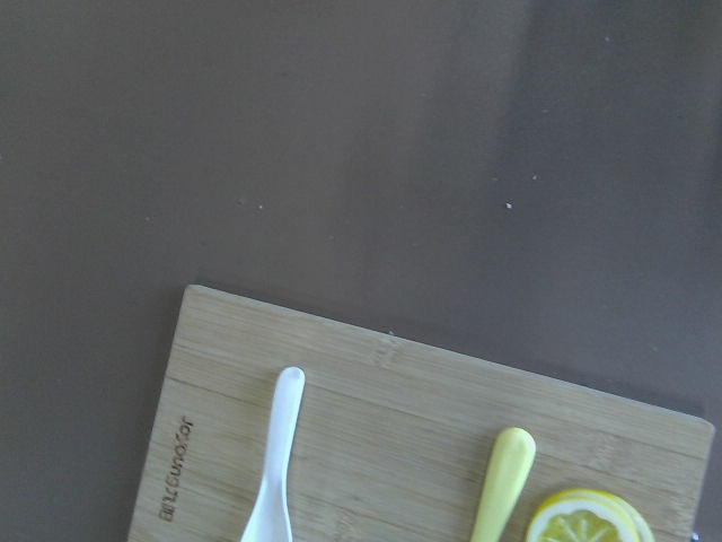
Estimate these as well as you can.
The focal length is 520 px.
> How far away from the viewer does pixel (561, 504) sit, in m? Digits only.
0.285
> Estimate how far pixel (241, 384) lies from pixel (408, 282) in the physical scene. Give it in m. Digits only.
0.127
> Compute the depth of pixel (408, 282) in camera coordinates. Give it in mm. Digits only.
338
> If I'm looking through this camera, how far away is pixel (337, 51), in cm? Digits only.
35.6
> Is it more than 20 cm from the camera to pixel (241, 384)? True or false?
True.
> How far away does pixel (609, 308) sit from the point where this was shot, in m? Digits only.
0.313
